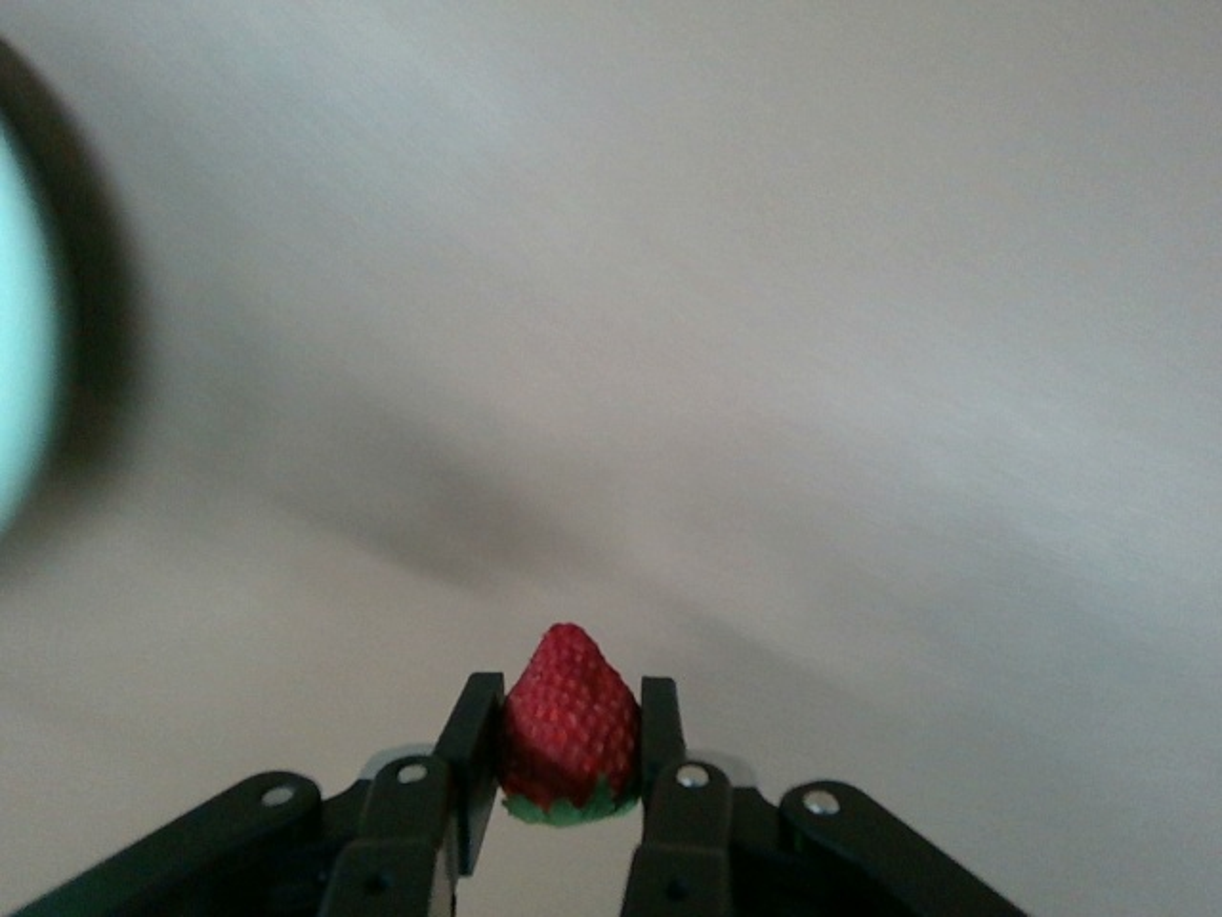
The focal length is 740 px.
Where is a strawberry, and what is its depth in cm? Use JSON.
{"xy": [569, 725], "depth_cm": 13.5}
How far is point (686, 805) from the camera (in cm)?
11.0
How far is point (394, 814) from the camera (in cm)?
10.6
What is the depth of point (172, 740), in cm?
24.9
